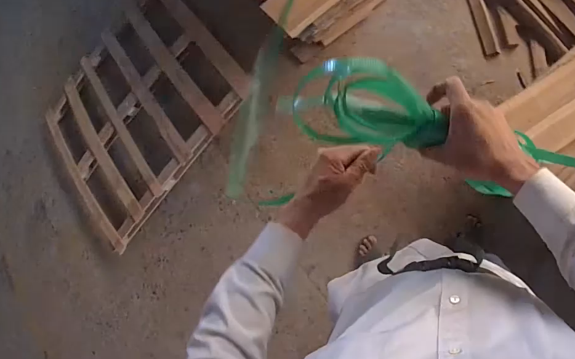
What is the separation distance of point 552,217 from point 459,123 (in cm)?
15.2

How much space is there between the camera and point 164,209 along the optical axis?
1.691 metres

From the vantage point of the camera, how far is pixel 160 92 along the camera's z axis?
1755mm

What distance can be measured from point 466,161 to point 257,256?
0.283 metres

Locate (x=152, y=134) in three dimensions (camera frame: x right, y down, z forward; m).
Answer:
(-0.668, -0.219, 1.739)

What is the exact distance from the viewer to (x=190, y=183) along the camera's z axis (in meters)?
1.655

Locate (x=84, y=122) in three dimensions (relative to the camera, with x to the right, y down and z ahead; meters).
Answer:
(-1.186, -0.327, 1.906)

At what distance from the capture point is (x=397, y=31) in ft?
5.029

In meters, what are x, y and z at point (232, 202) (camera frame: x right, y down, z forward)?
(-0.241, 0.095, 1.621)

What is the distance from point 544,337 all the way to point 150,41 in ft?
6.645

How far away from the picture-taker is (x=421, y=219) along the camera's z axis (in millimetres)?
1425

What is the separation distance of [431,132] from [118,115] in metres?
1.799

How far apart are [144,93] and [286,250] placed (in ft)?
5.210

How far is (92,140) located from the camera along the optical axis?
6.108ft

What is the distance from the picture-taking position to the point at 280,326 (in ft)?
4.997

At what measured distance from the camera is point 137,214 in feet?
5.637

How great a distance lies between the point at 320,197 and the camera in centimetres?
50.1
